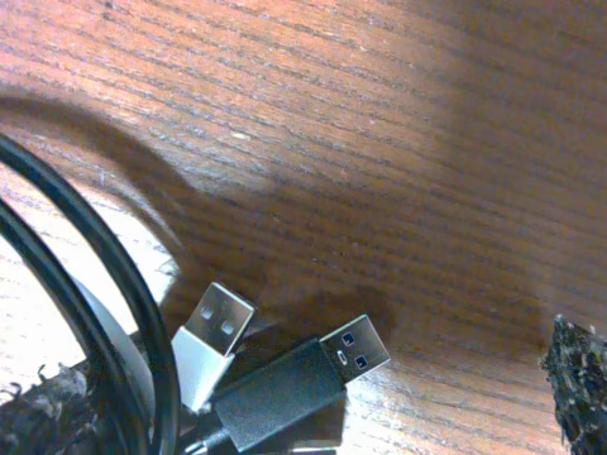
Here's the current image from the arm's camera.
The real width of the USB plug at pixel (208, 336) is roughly 1.4 cm.
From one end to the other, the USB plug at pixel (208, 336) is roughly 2.5 cm.
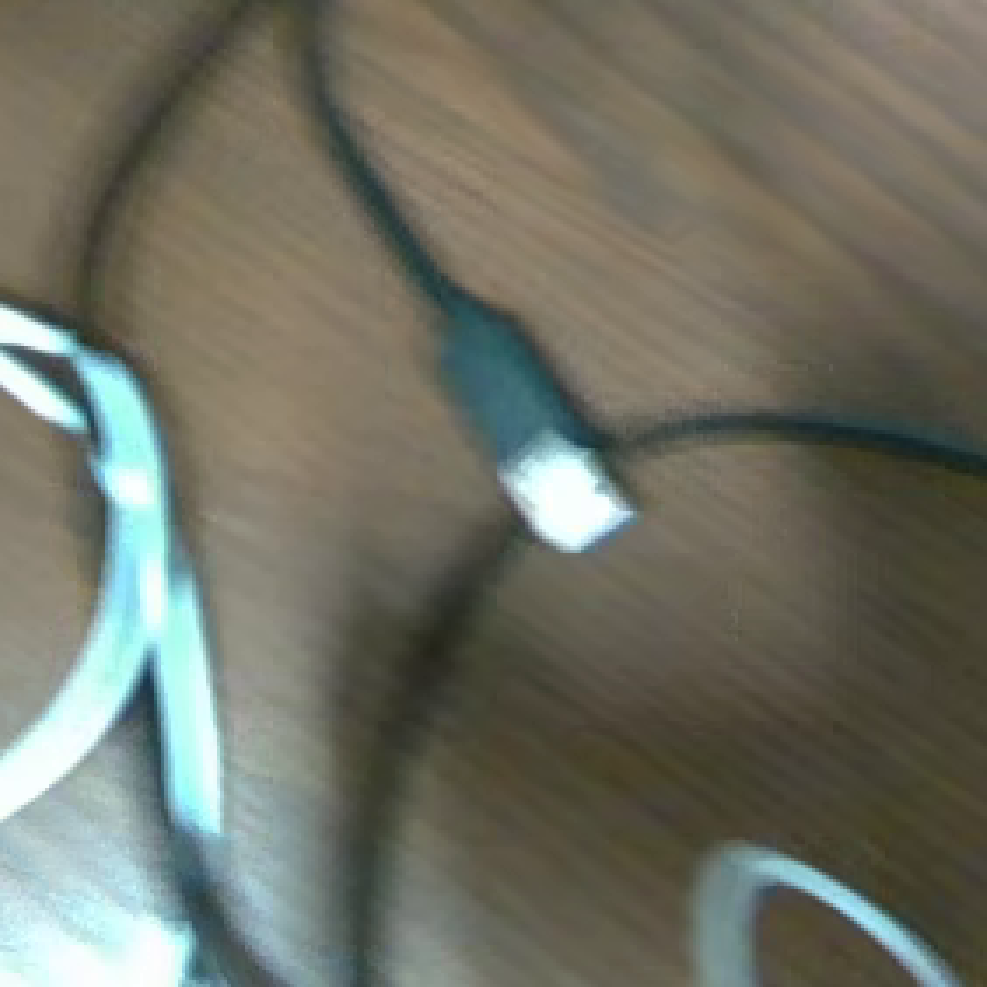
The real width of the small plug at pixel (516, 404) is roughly 1.7 cm.
